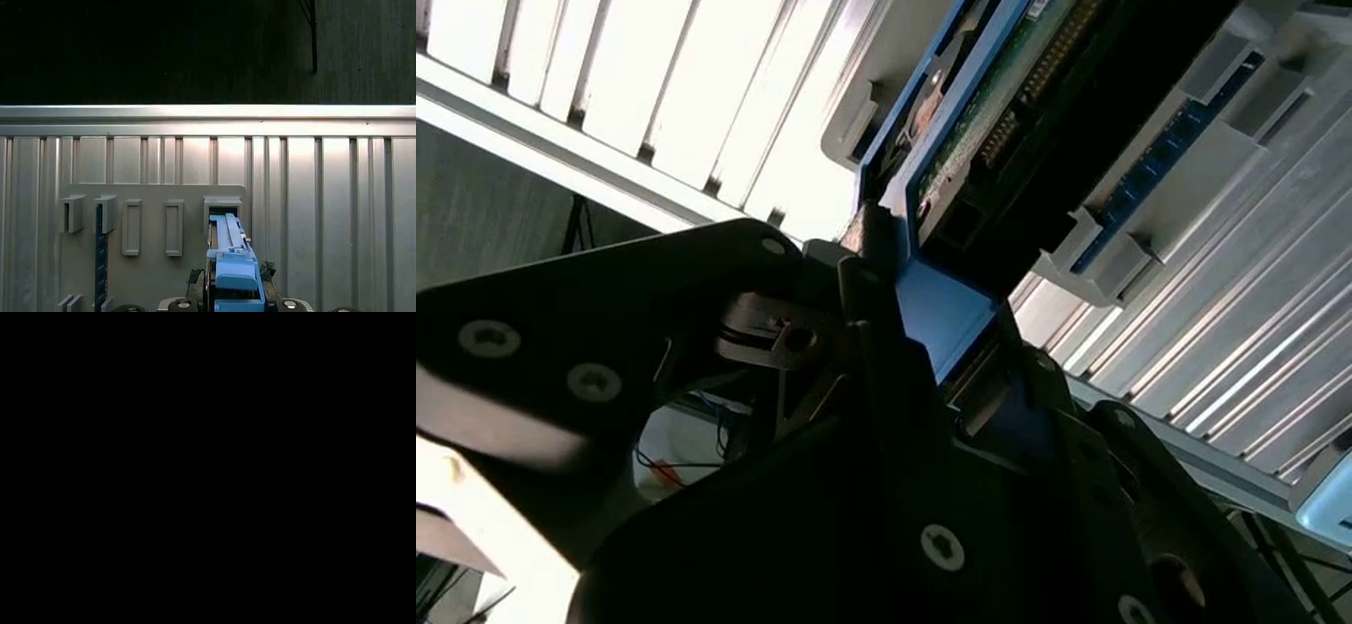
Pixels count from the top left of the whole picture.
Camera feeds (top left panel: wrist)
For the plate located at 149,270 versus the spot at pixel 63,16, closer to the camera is the plate located at 149,270.
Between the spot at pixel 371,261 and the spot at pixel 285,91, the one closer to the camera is the spot at pixel 371,261.
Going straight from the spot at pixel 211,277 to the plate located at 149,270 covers 213 millimetres.
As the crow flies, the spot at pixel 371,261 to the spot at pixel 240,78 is 873 millimetres.
